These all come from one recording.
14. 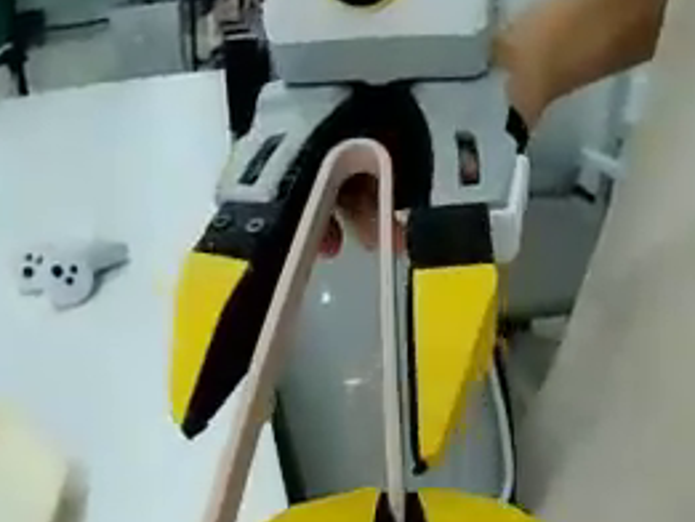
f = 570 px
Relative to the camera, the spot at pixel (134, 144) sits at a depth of 109.2 cm.
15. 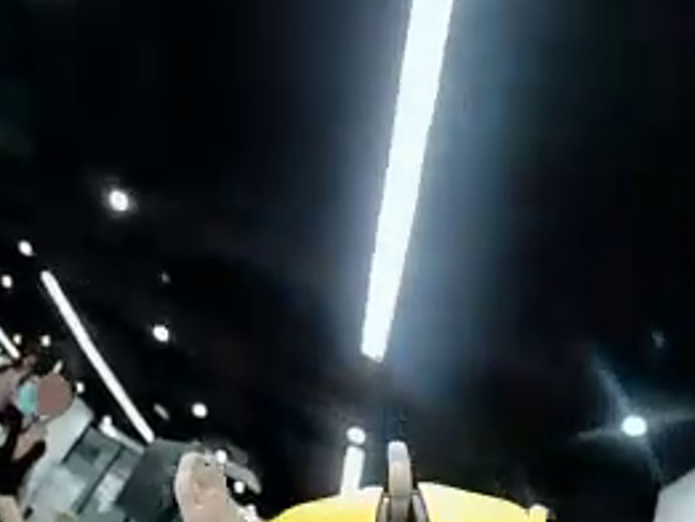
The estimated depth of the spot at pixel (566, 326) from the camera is 264.2 cm.
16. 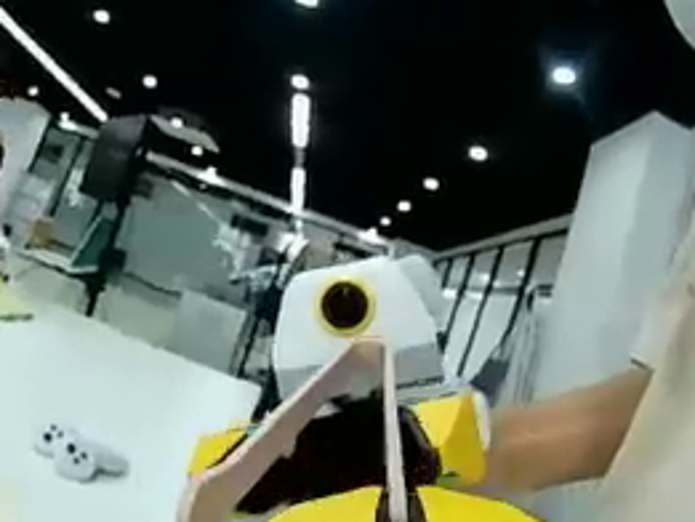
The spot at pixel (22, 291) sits 178.1 cm from the camera.
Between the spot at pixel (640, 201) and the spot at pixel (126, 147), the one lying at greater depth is the spot at pixel (640, 201).
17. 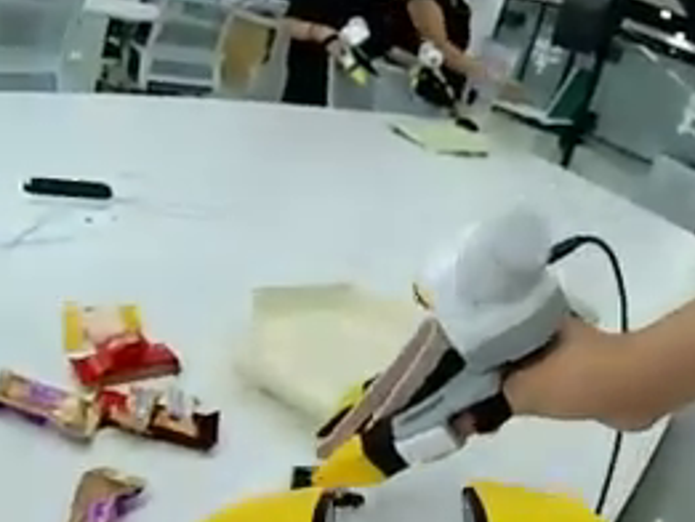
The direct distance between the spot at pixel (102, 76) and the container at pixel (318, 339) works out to 300.4 cm.
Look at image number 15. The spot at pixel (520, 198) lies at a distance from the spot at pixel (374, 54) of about 84.4 cm.
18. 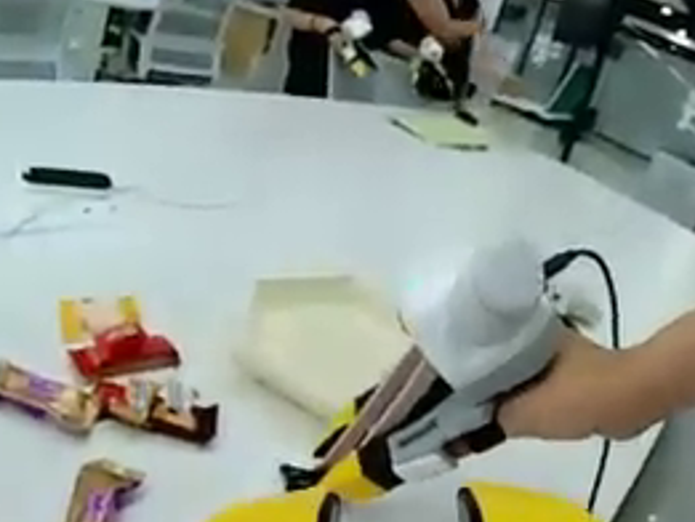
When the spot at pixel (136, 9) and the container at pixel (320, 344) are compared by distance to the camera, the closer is the container at pixel (320, 344).
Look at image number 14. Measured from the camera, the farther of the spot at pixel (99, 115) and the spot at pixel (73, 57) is the spot at pixel (73, 57).
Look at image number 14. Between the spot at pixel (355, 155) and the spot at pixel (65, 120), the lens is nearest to the spot at pixel (355, 155).
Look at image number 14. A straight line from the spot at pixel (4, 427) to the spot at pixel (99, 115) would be 105.8 cm long.
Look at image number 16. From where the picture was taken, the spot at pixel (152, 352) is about 181.3 cm away.
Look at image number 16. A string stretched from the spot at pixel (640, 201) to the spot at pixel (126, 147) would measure 231.3 cm.
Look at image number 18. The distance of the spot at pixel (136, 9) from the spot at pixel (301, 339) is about 284.2 cm.
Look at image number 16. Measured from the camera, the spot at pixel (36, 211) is 603.0 cm away.
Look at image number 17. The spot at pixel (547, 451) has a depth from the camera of 46.8 cm.
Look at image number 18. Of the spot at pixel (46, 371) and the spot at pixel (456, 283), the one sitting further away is the spot at pixel (46, 371).
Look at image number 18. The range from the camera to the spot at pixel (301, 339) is 51.3 cm.
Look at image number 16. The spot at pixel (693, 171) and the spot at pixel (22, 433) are 285.7 cm apart.
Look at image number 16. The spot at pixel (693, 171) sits 240.4 cm from the camera.
